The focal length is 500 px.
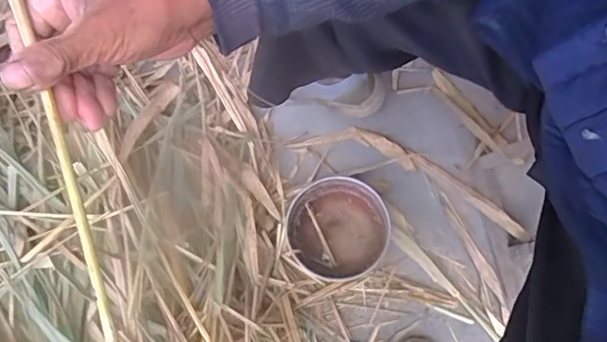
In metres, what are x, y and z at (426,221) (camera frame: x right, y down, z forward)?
(0.210, 0.087, 0.859)

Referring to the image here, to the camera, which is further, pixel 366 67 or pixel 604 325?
pixel 366 67

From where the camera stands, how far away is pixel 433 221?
85.7 centimetres

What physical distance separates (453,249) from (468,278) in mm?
51

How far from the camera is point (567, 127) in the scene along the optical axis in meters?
0.292

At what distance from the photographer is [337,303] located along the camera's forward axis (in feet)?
2.669

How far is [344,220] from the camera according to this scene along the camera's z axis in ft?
2.746

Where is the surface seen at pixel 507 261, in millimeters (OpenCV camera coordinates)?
(326, 145, 800)

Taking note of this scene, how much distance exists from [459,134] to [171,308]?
1.814 ft

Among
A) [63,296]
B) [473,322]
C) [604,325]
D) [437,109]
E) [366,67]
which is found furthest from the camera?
[437,109]

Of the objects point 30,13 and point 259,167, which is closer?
point 30,13

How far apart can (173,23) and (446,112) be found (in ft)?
2.213

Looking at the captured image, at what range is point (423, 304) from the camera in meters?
0.812

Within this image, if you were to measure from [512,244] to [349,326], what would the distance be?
0.956ft

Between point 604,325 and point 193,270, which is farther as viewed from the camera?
point 193,270

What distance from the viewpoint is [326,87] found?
2.702ft

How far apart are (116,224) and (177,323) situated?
168mm

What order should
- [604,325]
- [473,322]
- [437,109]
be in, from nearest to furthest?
[604,325] → [473,322] → [437,109]

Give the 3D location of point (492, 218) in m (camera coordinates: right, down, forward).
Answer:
(0.312, 0.078, 0.828)

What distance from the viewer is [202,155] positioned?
837 mm

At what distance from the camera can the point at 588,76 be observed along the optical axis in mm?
273

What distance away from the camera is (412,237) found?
0.842 metres

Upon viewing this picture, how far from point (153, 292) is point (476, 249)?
1.700ft
